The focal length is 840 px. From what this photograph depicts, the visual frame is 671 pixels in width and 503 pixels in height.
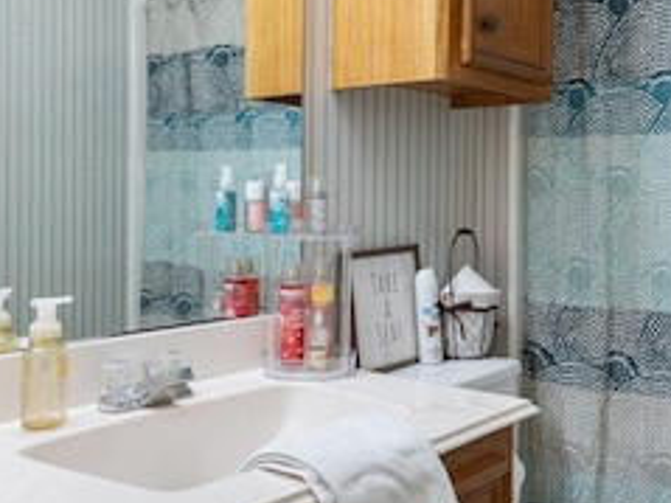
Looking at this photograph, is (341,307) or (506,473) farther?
(341,307)

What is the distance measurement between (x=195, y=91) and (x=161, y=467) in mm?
622

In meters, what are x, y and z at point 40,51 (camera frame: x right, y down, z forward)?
(-0.43, -0.30, 1.26)

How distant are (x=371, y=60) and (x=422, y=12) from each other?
146 mm

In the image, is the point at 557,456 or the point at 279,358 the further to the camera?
the point at 557,456

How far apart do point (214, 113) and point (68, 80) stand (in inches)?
11.7

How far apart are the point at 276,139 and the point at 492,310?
701 mm

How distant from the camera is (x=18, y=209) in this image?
49.5 inches

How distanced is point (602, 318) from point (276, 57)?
3.29 ft

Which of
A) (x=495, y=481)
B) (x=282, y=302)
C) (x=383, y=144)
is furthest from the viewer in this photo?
(x=383, y=144)

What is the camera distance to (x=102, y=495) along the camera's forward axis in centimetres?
96

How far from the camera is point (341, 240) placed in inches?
65.4

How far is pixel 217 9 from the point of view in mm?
1489

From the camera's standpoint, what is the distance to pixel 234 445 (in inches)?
55.4

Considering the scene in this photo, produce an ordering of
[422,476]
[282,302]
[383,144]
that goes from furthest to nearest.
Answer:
1. [383,144]
2. [282,302]
3. [422,476]

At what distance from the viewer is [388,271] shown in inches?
74.1

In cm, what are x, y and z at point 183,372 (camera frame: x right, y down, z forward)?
(-24, 19, 139)

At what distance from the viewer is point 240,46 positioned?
1556mm

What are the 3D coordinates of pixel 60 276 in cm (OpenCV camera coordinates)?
(-41, 3, 131)

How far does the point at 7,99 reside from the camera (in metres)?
1.23

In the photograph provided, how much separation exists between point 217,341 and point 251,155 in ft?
1.13

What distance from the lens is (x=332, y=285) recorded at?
64.0 inches

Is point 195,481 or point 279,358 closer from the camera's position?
point 195,481
